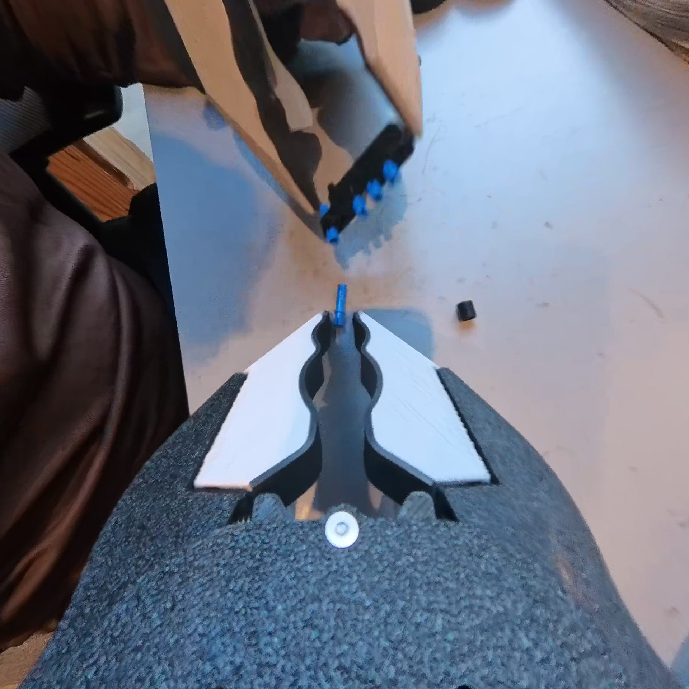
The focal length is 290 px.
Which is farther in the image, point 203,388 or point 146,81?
point 146,81

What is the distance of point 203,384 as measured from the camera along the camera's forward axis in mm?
165

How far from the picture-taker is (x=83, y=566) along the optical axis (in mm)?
218

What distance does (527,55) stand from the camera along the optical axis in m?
0.168

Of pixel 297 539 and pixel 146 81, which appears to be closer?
pixel 297 539

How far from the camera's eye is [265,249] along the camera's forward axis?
0.583 ft

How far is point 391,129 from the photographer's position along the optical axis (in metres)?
0.104

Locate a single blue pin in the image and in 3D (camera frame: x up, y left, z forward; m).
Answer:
(340, 304), at (0.021, 0.002, 0.150)

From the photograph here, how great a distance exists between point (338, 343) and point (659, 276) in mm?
149

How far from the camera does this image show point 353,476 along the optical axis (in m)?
0.138

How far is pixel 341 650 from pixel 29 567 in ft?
0.853

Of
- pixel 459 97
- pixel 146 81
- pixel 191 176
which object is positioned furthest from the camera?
pixel 146 81

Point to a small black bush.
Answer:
(466, 310)

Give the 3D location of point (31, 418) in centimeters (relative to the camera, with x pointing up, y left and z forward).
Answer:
(-4.4, 18.4, 17.0)

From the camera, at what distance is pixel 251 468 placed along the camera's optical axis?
0.216ft

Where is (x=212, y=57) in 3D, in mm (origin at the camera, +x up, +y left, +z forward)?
(111, 51, 112)

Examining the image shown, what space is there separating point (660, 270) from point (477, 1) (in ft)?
0.664

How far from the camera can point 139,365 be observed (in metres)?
0.231

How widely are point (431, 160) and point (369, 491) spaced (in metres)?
0.181
